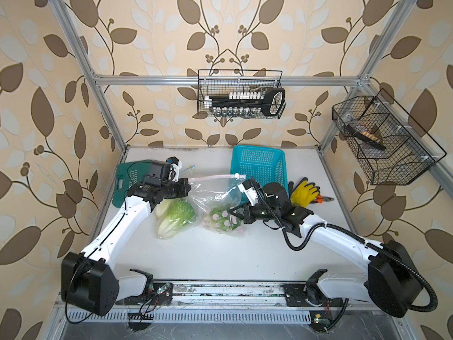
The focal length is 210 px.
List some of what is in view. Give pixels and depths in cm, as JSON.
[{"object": "dark tool in right basket", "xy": [349, 129], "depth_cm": 77.3}, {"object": "socket set black holder", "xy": [270, 101], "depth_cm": 84.9}]
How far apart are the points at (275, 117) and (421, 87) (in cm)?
46.4
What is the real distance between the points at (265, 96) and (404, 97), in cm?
48.0
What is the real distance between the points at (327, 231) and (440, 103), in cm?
54.8
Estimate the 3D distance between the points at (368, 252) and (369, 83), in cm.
78.3
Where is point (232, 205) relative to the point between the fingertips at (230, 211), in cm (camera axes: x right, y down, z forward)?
1.0, -2.3, -1.0
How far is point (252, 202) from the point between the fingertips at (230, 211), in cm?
11.1
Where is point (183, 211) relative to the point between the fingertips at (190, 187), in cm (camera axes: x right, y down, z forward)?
-3.2, 10.5, 3.9
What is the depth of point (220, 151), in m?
1.23
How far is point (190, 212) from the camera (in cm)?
86.5
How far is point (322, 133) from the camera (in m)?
1.18
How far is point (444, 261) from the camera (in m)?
0.61
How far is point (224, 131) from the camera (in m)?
1.18
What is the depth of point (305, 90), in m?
0.98
